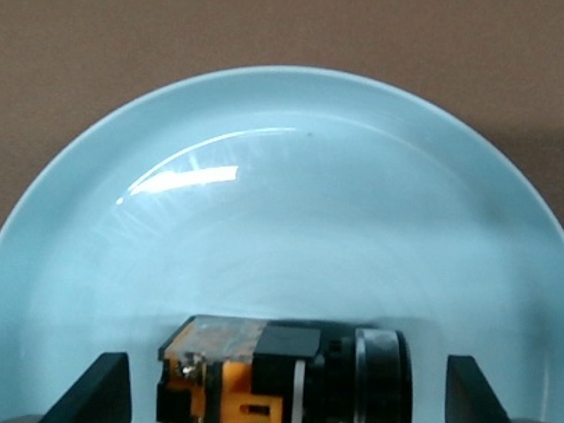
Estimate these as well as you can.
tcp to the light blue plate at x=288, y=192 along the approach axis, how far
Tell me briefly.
Approx. 0.7 cm.
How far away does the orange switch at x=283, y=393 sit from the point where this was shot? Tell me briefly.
About 13.8 cm.
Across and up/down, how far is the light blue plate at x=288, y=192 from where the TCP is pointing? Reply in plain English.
Needs 0.0 cm to the right and 5.9 cm up to point at the light blue plate at x=288, y=192.
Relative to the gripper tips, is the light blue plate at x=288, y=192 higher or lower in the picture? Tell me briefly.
In the picture, the light blue plate at x=288, y=192 appears higher than the gripper tips.
